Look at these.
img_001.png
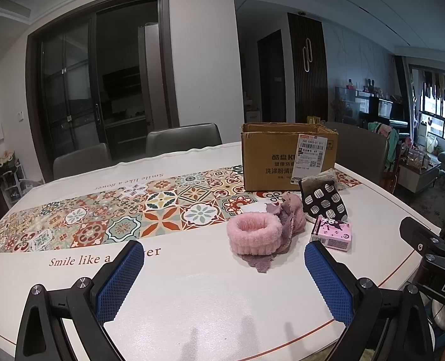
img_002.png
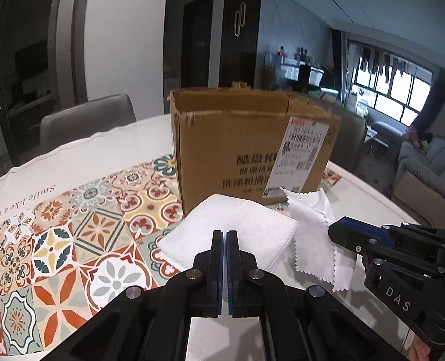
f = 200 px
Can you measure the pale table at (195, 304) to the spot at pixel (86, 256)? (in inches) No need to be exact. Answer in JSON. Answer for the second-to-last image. {"result_in": 10}
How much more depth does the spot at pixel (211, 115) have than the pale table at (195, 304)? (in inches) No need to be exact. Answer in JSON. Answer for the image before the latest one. {"result_in": 56}
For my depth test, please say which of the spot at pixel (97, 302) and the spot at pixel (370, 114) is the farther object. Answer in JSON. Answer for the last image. {"result": "spot at pixel (370, 114)"}
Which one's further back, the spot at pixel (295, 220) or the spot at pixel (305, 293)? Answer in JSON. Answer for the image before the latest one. {"result": "spot at pixel (295, 220)"}
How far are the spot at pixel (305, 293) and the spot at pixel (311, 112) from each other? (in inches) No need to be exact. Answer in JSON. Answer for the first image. {"result_in": 118}
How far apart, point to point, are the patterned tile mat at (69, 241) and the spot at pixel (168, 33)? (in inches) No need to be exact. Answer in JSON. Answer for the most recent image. {"result_in": 163}
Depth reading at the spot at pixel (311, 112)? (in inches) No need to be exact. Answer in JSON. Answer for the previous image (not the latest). {"result_in": 105}
